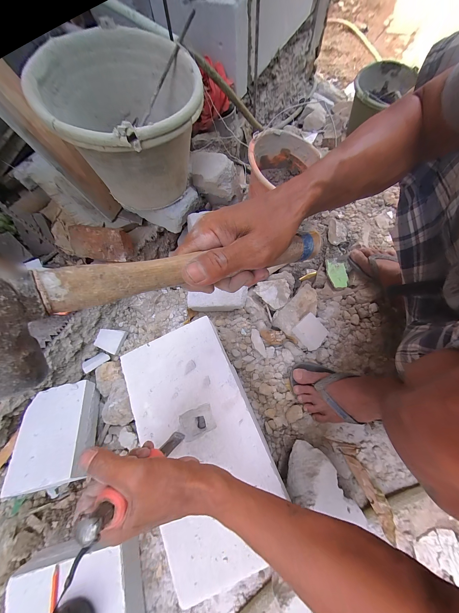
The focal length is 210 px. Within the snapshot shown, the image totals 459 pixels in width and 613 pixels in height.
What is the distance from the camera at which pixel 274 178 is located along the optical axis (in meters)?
0.697

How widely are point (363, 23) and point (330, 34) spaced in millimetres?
254

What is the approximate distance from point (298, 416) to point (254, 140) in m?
0.709

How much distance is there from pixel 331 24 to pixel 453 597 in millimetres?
2760

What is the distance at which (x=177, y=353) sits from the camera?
42.9 centimetres

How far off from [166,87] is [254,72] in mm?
503

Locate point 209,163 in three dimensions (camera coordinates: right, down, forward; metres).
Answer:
(-0.052, -0.371, 0.550)

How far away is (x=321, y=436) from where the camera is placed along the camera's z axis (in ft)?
1.616

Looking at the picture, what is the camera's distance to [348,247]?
682 mm

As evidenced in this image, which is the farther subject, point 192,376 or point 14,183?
point 14,183

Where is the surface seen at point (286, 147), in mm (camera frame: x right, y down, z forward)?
(177, -493, 659)

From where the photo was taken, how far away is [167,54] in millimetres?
405

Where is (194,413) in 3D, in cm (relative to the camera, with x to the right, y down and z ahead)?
(-6.6, 20.0, 39.8)

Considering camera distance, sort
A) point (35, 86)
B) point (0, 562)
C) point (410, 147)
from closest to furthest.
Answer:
point (410, 147)
point (35, 86)
point (0, 562)

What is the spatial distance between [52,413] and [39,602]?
0.967ft

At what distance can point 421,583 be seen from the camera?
0.191 m

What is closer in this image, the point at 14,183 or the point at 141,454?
the point at 141,454

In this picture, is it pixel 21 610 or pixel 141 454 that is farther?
pixel 21 610

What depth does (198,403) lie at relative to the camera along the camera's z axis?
392 mm

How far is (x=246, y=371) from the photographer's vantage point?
20.90 inches

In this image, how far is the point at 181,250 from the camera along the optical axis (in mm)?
186

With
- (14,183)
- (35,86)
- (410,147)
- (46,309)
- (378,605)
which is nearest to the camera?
(46,309)

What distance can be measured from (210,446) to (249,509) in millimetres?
159
